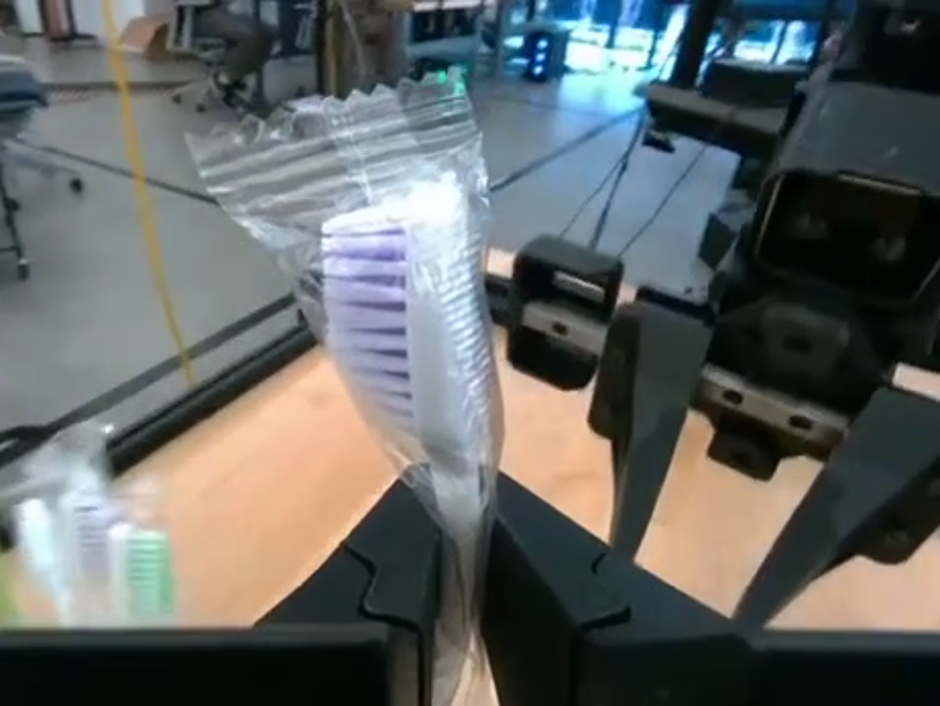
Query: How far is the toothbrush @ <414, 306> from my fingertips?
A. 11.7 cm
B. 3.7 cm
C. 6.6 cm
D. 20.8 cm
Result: B
